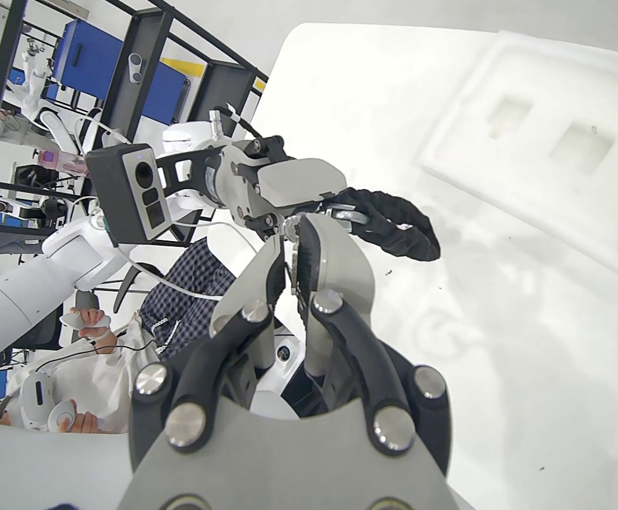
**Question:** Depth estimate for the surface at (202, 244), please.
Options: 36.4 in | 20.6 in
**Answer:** 36.4 in

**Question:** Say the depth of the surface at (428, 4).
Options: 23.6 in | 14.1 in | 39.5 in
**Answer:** 39.5 in

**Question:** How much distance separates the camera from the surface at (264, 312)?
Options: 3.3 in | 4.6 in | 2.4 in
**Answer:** 3.3 in

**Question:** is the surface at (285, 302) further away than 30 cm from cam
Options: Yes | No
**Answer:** Yes

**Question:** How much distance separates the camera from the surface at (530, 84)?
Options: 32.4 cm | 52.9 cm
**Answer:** 32.4 cm

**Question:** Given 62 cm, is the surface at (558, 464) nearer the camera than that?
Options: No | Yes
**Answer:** Yes

